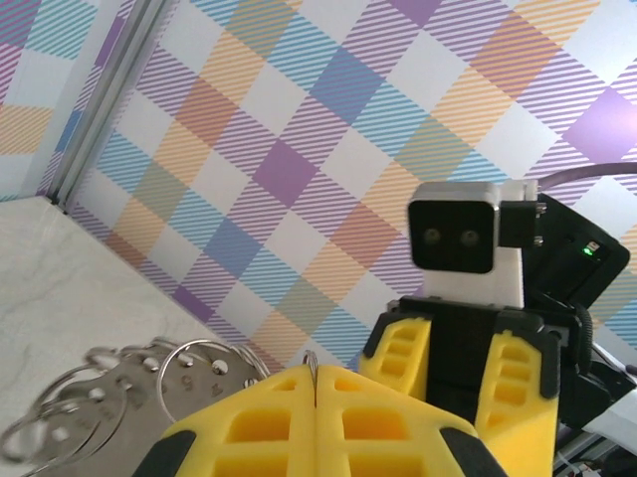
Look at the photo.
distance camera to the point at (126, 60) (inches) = 26.0
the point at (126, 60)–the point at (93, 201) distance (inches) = 11.1
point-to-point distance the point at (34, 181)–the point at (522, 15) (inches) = 33.2
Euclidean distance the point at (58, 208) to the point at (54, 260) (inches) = 8.1
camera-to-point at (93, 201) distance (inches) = 30.4
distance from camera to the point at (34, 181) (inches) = 27.5
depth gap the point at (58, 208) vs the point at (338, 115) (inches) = 4.7
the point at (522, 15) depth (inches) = 21.8
